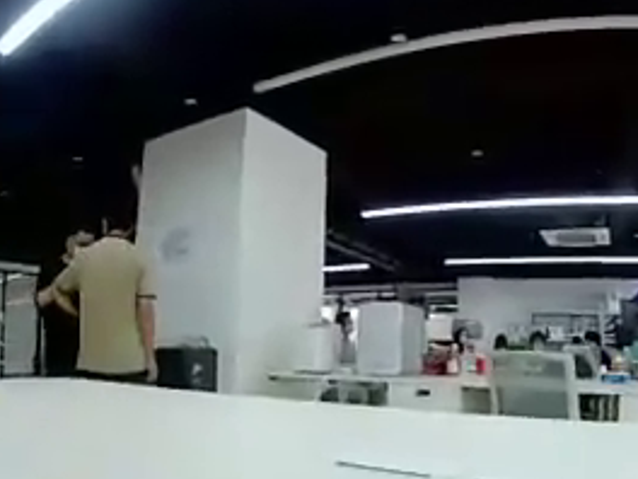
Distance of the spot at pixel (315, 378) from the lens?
Its depth is about 274.7 centimeters.
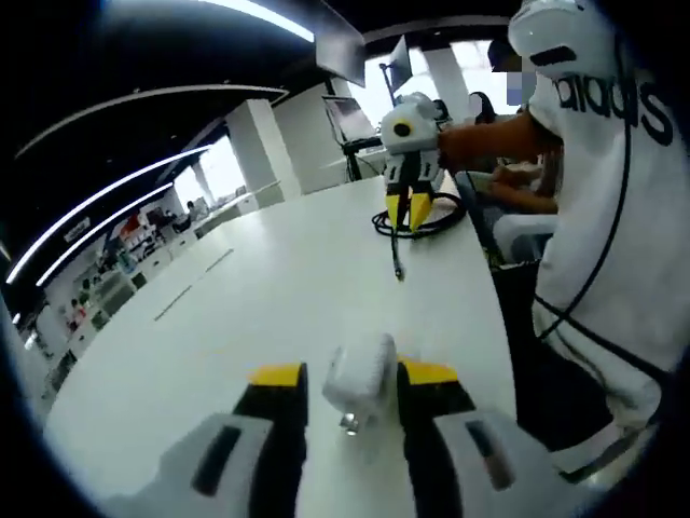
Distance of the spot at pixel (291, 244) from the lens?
Its depth is about 44.4 centimeters.
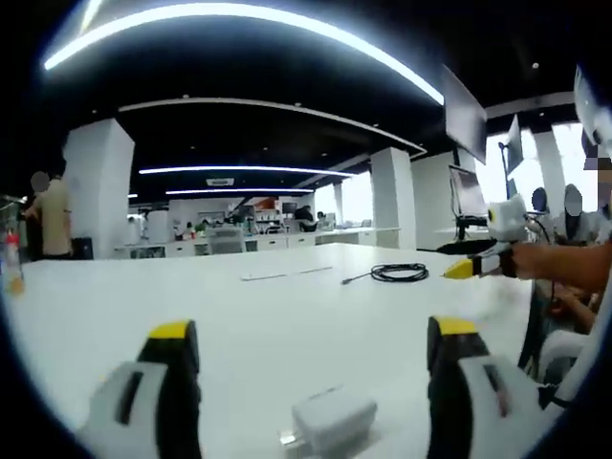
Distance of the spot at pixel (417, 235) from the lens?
Its depth is about 509.2 centimeters.
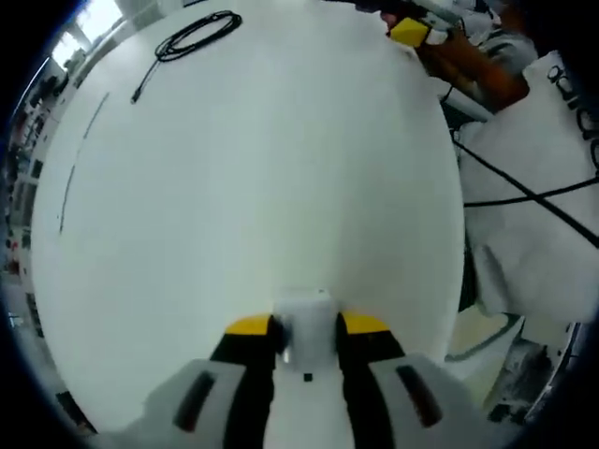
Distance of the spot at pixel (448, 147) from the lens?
Its depth is about 14.7 centimeters.
